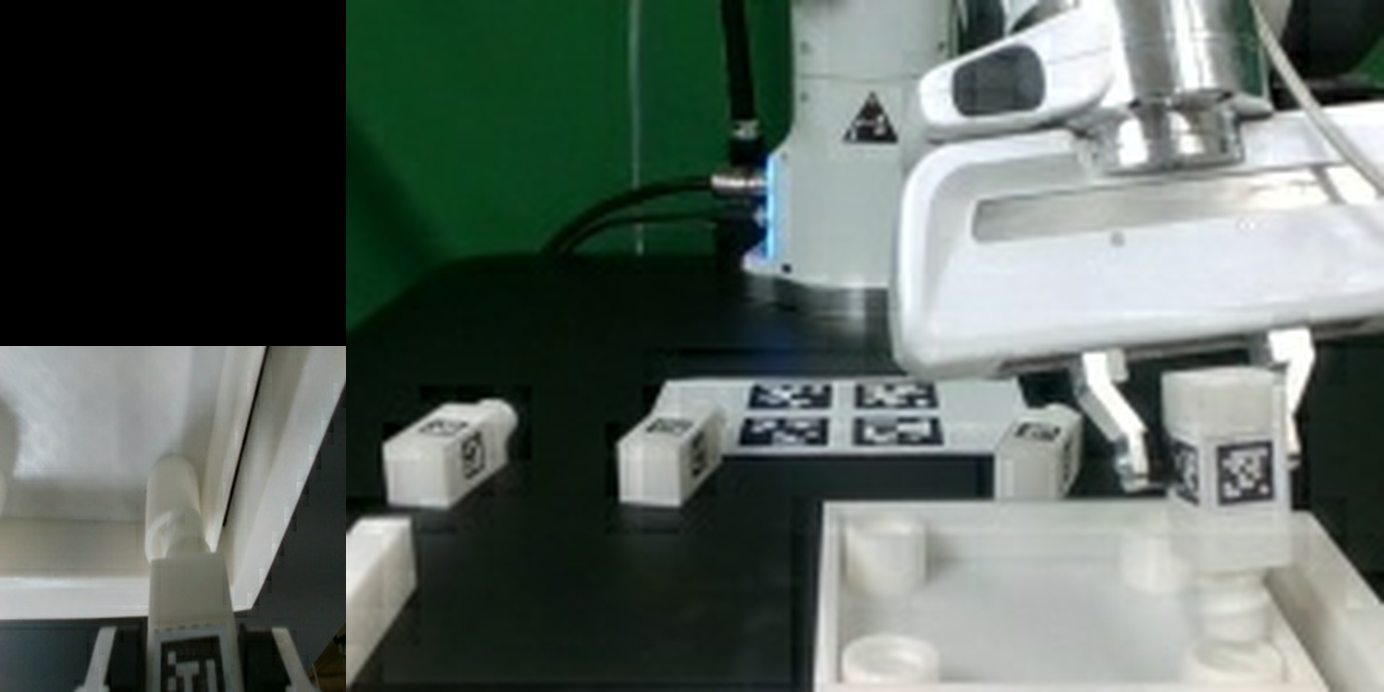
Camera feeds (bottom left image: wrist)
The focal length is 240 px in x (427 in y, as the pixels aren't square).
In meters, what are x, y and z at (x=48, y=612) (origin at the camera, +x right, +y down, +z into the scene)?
(-0.083, 0.036, 0.161)

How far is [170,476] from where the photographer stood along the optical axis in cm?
13.8

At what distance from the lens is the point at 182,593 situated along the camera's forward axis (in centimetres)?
8.0

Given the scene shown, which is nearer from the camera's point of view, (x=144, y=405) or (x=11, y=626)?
(x=144, y=405)

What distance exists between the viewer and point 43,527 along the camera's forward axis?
15.6 centimetres

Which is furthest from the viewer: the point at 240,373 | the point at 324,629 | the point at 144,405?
the point at 324,629

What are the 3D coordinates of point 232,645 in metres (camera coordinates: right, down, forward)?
(0.017, 0.022, 0.073)

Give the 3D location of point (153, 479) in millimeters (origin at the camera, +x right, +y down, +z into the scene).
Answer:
(-13, -12, 144)

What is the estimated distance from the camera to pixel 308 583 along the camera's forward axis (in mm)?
223

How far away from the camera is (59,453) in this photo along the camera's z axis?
138 mm

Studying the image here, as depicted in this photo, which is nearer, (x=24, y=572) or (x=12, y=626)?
(x=24, y=572)

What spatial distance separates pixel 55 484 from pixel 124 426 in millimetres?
49

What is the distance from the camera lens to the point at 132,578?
0.151m

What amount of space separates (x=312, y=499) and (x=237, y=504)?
6.5cm

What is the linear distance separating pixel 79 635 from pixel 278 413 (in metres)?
0.204

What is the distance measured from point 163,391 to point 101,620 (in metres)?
0.142

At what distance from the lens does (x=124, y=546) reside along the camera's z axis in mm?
158

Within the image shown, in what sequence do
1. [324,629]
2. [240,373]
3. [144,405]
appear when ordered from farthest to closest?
1. [324,629]
2. [144,405]
3. [240,373]

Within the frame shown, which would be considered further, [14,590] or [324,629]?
[324,629]

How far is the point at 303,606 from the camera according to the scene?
0.239 metres

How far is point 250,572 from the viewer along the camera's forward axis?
15.8cm

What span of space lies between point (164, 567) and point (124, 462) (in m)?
0.071

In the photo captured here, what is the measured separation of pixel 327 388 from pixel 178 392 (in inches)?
2.66
